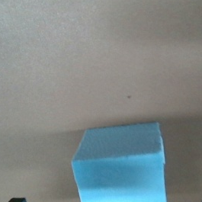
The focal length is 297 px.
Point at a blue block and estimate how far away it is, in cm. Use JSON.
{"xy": [121, 183], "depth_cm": 18.6}
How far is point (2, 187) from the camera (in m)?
0.252
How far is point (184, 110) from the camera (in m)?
0.229
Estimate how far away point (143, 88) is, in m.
0.225
